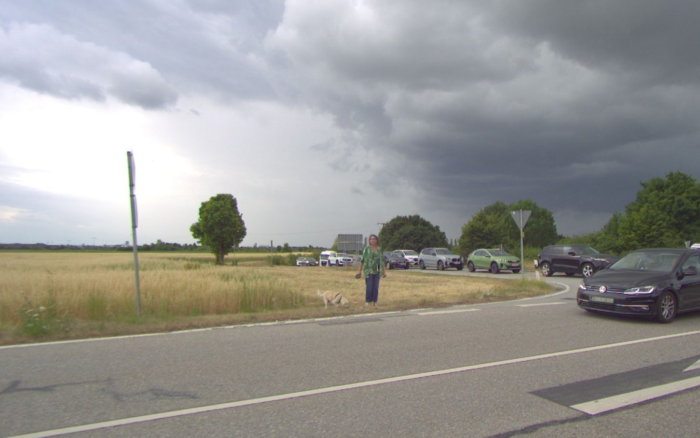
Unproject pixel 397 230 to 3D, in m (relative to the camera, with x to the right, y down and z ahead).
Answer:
(7.49, 1.73, 72.93)

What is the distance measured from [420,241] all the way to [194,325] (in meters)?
63.0

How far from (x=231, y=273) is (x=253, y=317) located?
4.68 metres

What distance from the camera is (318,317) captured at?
28.7 feet

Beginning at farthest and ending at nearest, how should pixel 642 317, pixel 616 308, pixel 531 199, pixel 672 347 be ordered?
pixel 531 199 > pixel 616 308 > pixel 642 317 > pixel 672 347

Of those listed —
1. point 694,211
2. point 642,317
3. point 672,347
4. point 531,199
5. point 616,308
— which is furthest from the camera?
point 531,199

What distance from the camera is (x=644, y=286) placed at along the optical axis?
8.94 meters

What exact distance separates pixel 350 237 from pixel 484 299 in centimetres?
2777

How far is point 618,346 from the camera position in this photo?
6351 mm

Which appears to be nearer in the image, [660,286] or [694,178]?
[660,286]

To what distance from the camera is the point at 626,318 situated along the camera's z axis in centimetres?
856

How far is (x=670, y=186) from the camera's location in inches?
1901

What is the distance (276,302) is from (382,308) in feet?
9.41

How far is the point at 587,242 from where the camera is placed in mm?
48458

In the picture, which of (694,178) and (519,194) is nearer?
(694,178)

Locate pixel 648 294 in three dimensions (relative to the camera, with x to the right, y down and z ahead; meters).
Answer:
(5.97, 1.44, 8.98)

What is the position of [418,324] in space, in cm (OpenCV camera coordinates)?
(120, 177, 816)

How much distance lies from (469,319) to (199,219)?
52.9 m

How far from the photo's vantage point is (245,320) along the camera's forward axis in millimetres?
8503

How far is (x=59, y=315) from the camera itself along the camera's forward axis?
8.64 m

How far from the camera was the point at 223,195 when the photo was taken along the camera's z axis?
193ft

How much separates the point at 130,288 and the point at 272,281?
3.38 metres

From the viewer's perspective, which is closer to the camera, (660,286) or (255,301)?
(660,286)
